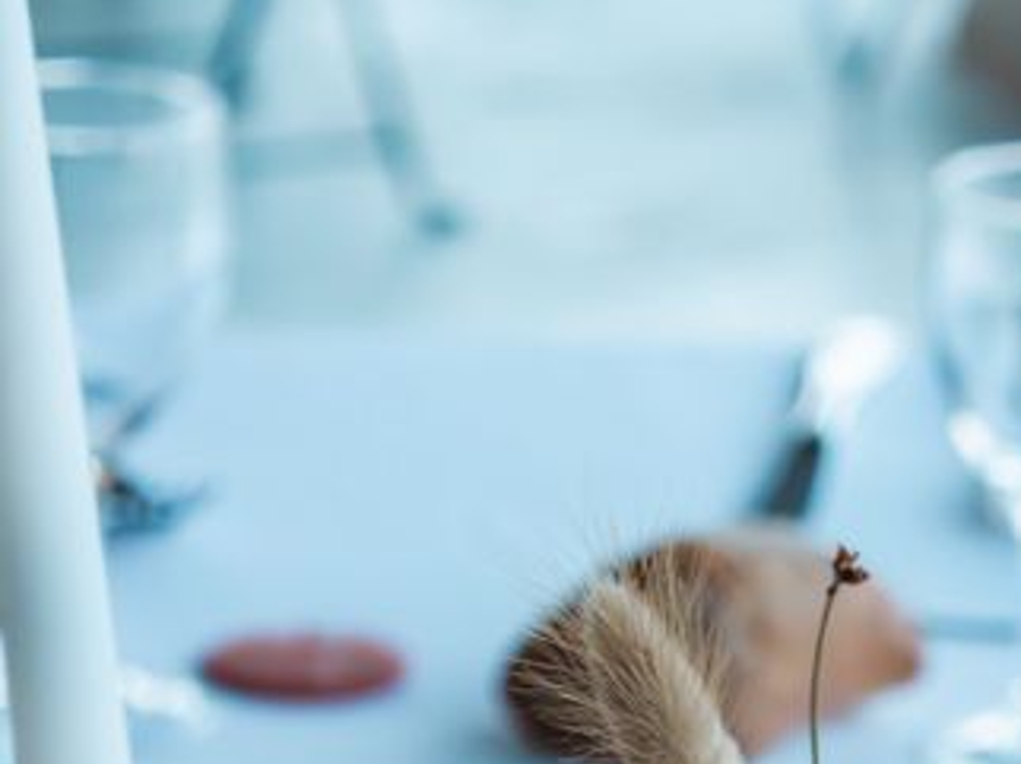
depth to the blurred glass in background near (137,245): 1.2 metres
dist the blurred glass in background near (137,245) to the knife near (825,407): 0.3 metres
